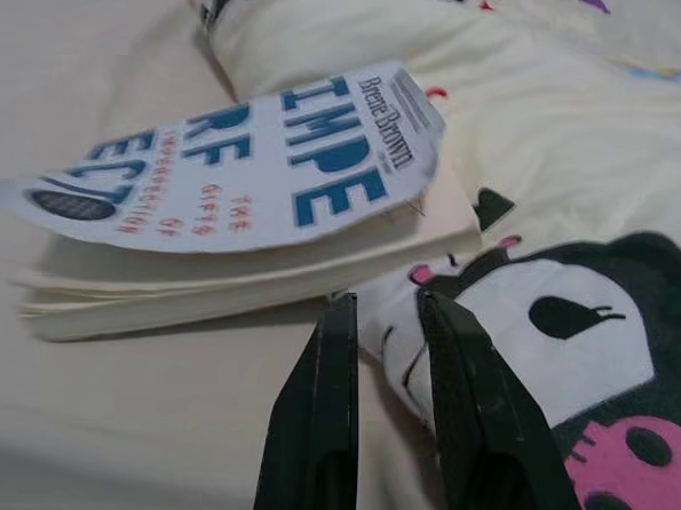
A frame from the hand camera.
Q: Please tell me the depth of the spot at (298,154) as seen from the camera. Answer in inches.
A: about 9.4in
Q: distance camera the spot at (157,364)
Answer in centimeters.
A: about 19.9cm
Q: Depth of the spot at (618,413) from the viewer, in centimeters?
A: about 13.2cm
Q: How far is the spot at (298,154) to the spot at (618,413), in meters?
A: about 0.176m
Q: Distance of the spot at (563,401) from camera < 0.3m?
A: yep
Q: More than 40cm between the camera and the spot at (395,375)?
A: nope
